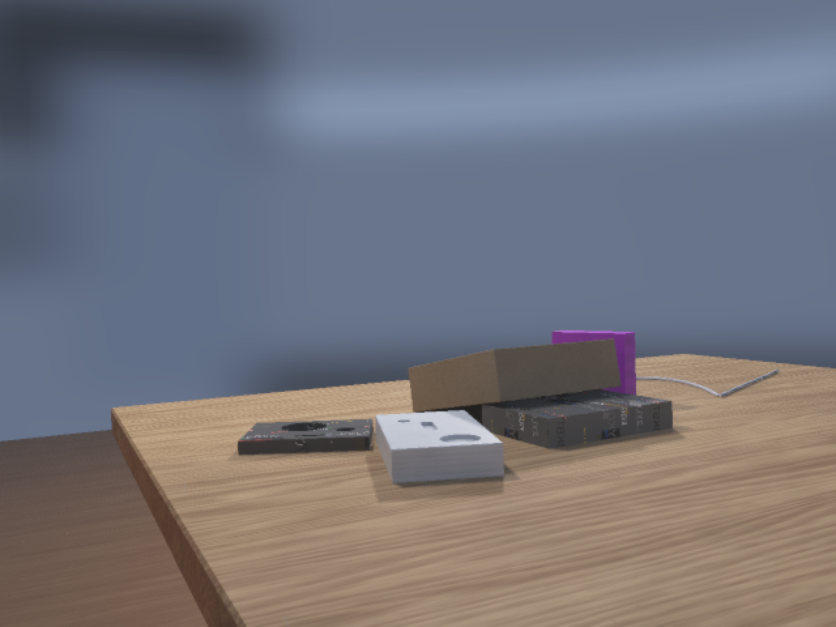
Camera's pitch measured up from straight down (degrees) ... 87
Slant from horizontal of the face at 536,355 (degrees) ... 79
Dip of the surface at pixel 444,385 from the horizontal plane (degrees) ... 90
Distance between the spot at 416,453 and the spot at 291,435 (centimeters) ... 15
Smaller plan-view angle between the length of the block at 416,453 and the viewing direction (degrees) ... 8
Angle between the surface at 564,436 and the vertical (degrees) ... 0
